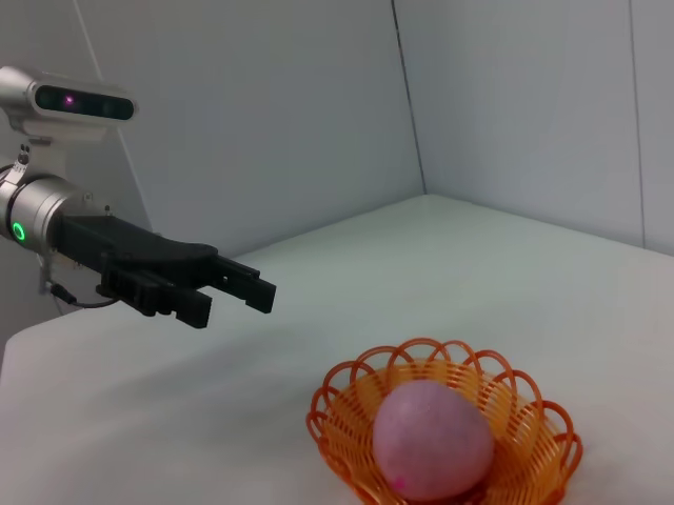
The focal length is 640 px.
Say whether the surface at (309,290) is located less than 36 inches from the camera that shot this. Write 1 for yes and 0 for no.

1

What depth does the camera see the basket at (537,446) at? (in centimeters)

I'd estimate 35.3 centimeters.

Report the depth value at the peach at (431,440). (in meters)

The peach at (431,440) sits about 0.336 meters away.

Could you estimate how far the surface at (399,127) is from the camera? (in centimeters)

Looks like 93.1 centimeters.

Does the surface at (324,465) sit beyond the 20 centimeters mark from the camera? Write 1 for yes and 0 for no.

1

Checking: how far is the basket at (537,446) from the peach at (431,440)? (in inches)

Looks like 2.5 inches.

